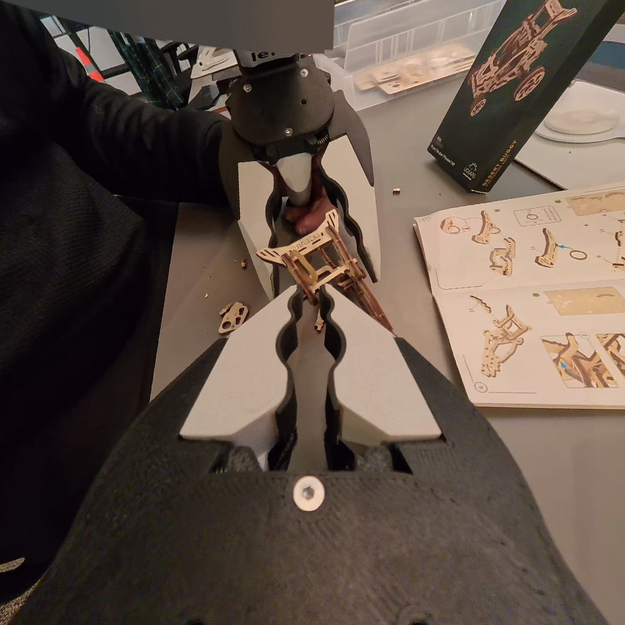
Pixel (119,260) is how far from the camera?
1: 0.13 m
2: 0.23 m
2

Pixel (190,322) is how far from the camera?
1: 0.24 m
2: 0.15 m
1

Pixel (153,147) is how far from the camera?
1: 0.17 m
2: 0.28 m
2

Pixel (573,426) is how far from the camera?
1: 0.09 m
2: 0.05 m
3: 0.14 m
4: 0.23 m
3

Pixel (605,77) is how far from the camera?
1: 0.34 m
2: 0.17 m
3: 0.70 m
1

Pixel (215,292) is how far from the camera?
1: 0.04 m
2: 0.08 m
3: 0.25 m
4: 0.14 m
3

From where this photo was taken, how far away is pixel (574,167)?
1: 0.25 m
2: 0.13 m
1

